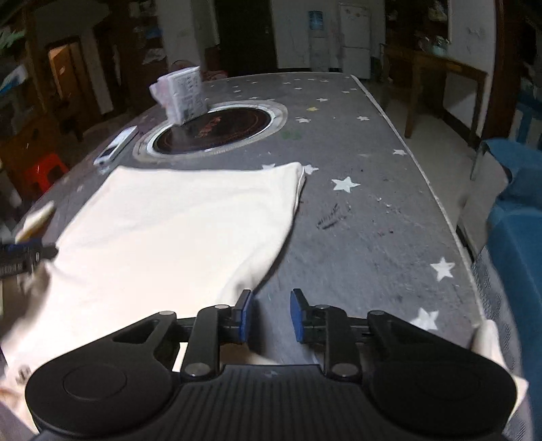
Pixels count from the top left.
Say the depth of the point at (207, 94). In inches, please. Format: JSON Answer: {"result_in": 27.0}
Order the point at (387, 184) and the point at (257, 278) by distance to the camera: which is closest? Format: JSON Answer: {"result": "point at (257, 278)"}
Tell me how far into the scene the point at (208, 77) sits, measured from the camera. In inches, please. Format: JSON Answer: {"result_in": 115.5}
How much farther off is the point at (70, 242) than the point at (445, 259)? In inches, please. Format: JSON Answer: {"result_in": 2.3}
